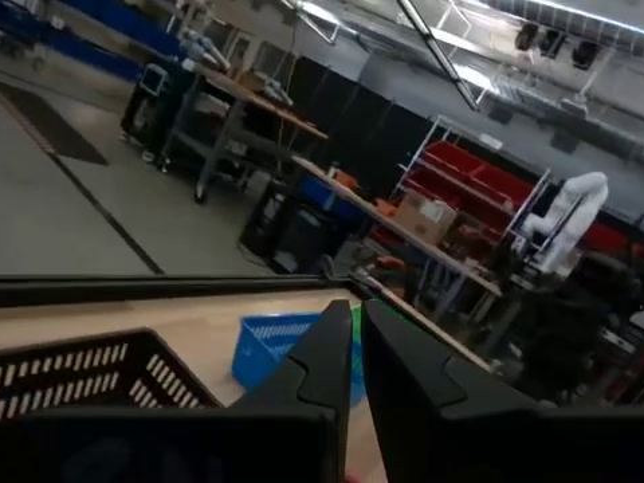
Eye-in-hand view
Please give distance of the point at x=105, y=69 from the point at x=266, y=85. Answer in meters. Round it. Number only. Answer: 1.90
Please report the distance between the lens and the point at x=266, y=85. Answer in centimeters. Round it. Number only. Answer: 412
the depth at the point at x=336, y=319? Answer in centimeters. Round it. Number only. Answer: 9
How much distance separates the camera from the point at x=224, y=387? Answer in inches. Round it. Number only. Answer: 16
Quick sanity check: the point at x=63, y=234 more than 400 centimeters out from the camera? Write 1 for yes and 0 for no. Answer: 0
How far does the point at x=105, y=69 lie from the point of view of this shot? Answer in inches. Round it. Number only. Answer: 182
